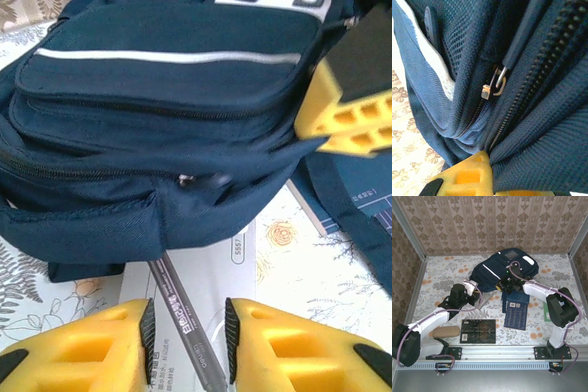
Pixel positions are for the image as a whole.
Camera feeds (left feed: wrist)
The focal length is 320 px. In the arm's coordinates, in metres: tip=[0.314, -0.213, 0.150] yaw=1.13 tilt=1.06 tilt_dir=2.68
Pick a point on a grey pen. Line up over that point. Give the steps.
Grey pen: at (181, 310)
Going straight down, the gripper lands at: (183, 367)
Gap right in the image ≈ -0.002 m
Gap up in the image ≈ 0.034 m
Image right, in the arm's axes = (cos(yaw), sin(yaw)) = (cos(1.13), sin(1.13)) = (0.427, 0.904)
Image up, in the arm's axes = (-sin(yaw), cos(yaw)) = (-0.904, 0.427)
Move = gap right * image right + gap up * image up = -0.002 * (0.427, 0.904) + 0.034 * (-0.904, 0.427) = (-0.032, 0.013) m
Target = tip + move = (0.314, -0.213) + (-0.032, 0.013) = (0.282, -0.200) m
Length of the move = sqrt((-0.032)^2 + 0.013^2) = 0.035 m
Lined up before the move (within 0.02 m)? 0.035 >= 0.02, so no
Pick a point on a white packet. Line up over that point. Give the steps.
White packet: at (243, 246)
Going straight down, the gripper lands at: (183, 367)
Gap right in the image ≈ 0.047 m
Gap up in the image ≈ 0.084 m
Image right, in the arm's axes = (cos(yaw), sin(yaw)) = (cos(1.13), sin(1.13)) = (0.427, 0.904)
Image up, in the arm's axes = (-sin(yaw), cos(yaw)) = (-0.904, 0.427)
Move = gap right * image right + gap up * image up = 0.047 * (0.427, 0.904) + 0.084 * (-0.904, 0.427) = (-0.056, 0.078) m
Target = tip + move = (0.314, -0.213) + (-0.056, 0.078) = (0.258, -0.135) m
Length of the move = sqrt((-0.056)^2 + 0.078^2) = 0.096 m
Lined up before the move (within 0.02 m)? 0.096 >= 0.02, so no
